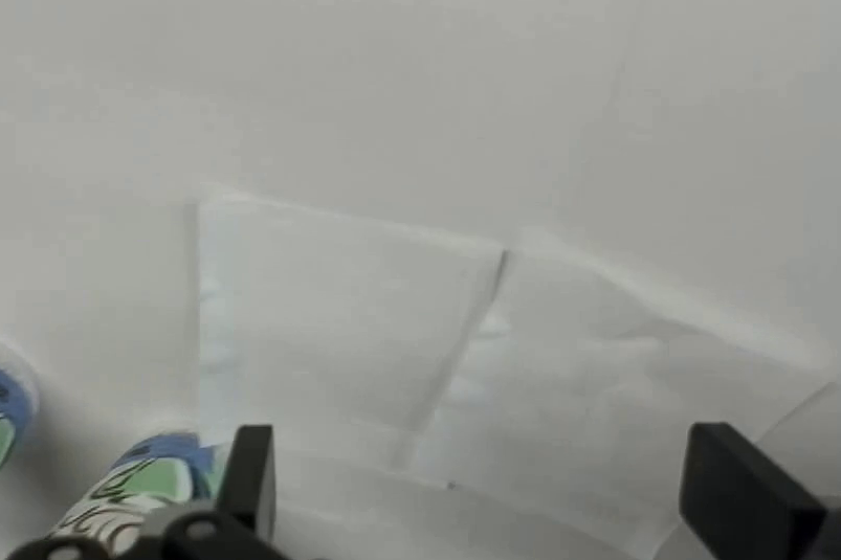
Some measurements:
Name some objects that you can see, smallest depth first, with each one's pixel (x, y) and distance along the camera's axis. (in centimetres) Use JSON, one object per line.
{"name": "white paper napkin", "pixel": [341, 334], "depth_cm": 33.1}
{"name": "patterned paper cup", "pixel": [164, 469], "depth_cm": 33.9}

